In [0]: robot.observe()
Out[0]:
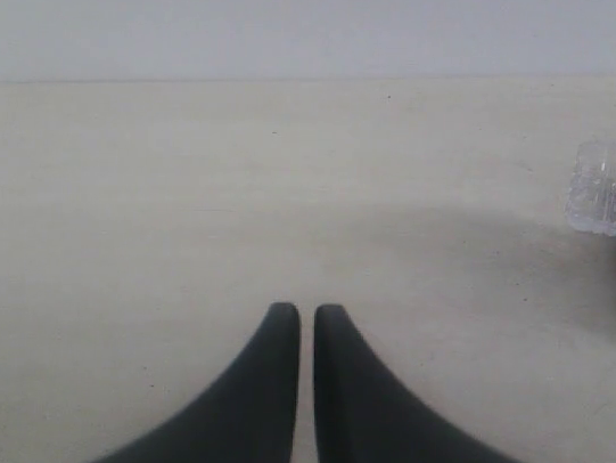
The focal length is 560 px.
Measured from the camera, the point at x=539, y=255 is 40.5 cm away.
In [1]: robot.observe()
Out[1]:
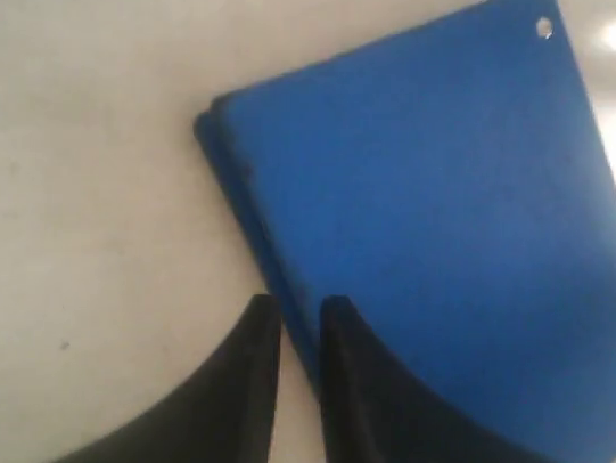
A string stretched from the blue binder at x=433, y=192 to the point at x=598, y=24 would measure 17.4 cm.
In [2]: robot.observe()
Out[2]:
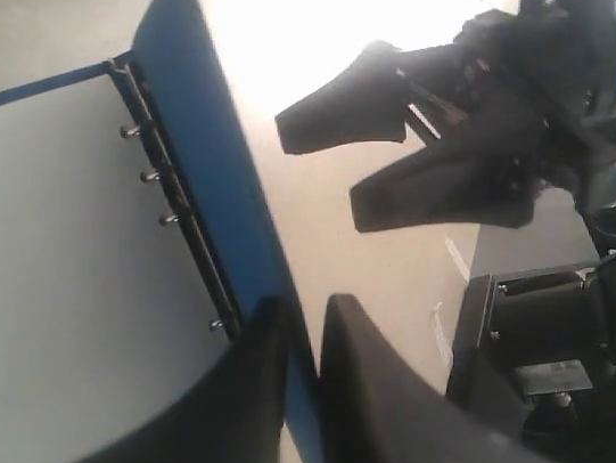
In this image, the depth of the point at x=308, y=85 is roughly 45.4 cm.
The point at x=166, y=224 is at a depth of 29.0 cm.
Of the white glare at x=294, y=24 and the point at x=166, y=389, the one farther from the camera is the white glare at x=294, y=24.
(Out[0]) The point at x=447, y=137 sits 54.9 cm from the camera.
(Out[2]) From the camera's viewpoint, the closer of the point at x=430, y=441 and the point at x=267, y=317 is the point at x=430, y=441.
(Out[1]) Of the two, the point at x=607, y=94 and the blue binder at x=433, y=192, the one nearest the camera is the blue binder at x=433, y=192.
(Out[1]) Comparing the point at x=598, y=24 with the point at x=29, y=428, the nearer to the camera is the point at x=29, y=428.
